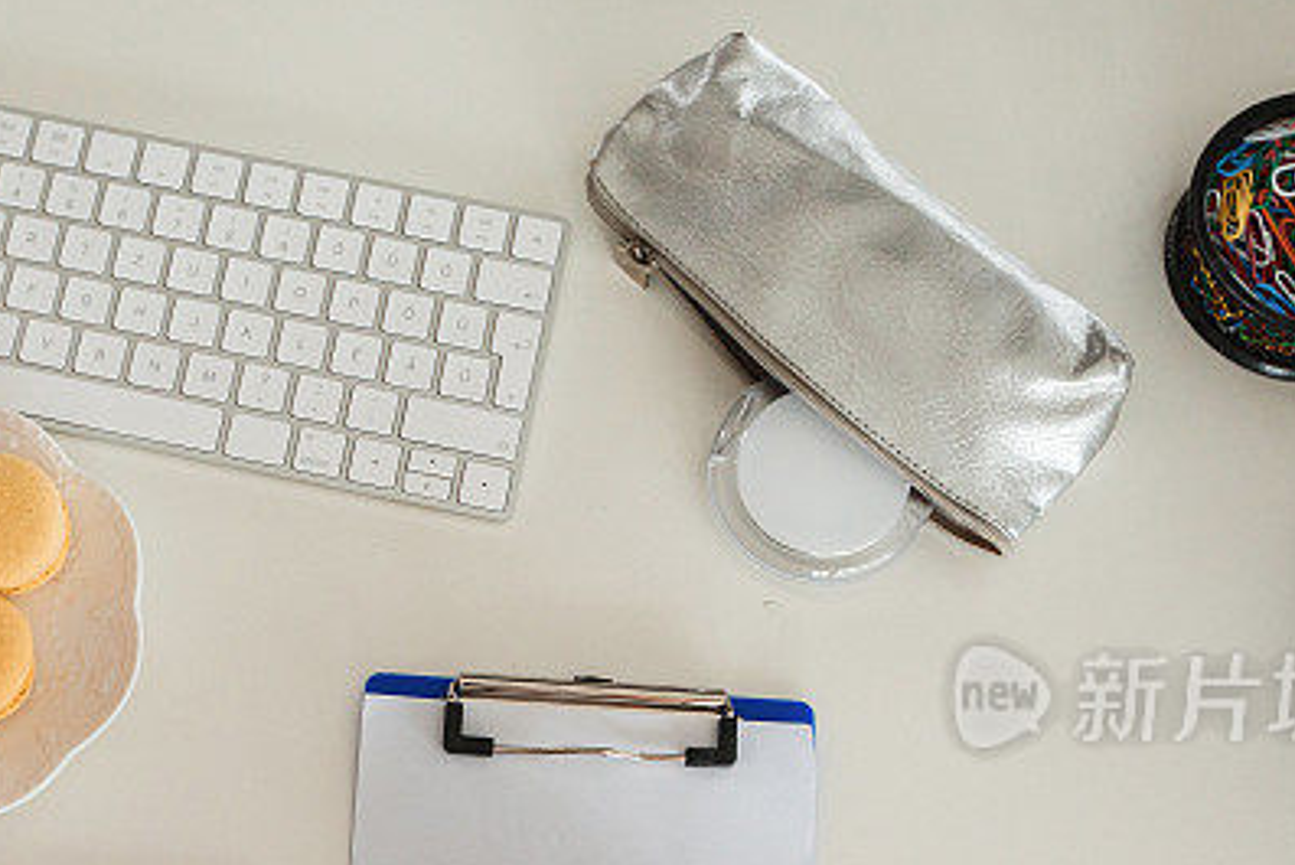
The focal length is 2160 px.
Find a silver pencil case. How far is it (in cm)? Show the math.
Position in the image: (859, 288)
Endpoints: (637, 106), (1074, 471)
Size in pixels = sqrt((1074 - 637)^2 + (471 - 106)^2) = 569 px
Real size ≈ 19.3 cm
Depth = focal length * real size / size in pixels = 2160 * 19.3 / 569 = 73.3 cm
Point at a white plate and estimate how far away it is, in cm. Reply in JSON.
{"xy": [57, 621], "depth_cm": 71.6}
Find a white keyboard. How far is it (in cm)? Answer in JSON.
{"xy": [151, 295], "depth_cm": 76.2}
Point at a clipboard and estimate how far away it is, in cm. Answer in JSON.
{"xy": [559, 856], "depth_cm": 72.4}
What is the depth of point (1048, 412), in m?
0.725
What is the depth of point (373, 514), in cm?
75.4
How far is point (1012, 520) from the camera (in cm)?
72.8
